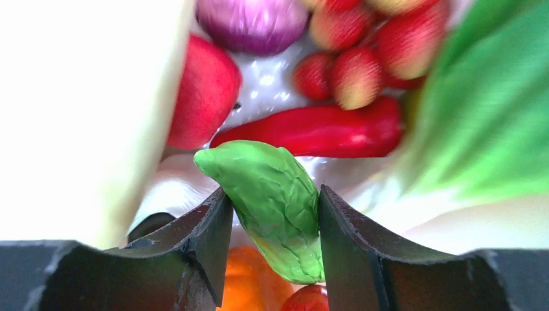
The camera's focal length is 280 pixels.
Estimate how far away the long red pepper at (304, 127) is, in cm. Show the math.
Physical span ≈ 3.4 cm
Edge pixels: (302, 108), (309, 155)
Apparent span = sqrt((309 - 302)^2 + (155 - 108)^2) = 48 px
Distance = focal length * physical span / apparent span = 280 * 3.4 / 48 = 19.8 cm
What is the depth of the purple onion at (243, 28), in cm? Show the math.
Physical span ≈ 6.3 cm
Edge pixels: (202, 28), (305, 28)
Apparent span = 305 - 202 = 103 px
Distance = focal length * physical span / apparent span = 280 * 6.3 / 103 = 17.1 cm
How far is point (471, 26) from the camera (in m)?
0.122
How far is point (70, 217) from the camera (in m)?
0.107
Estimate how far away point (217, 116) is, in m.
0.173
